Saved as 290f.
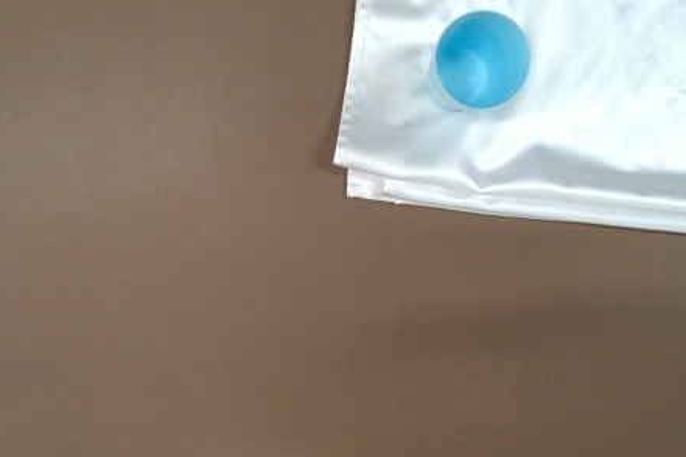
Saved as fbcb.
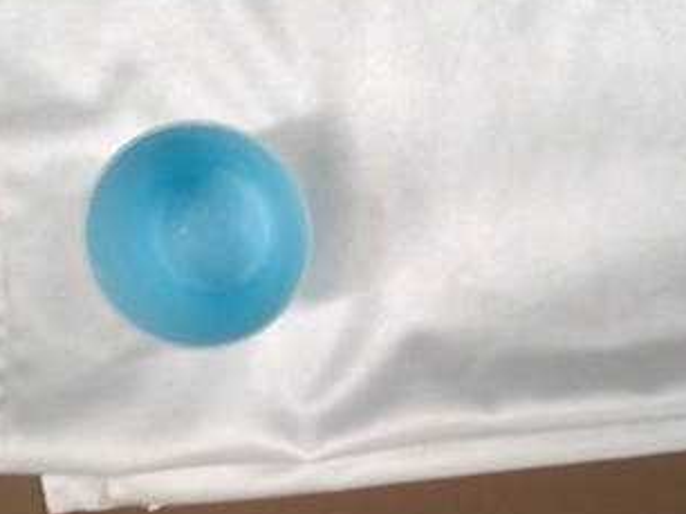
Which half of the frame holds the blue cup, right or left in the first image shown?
right
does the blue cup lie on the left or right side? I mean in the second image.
left
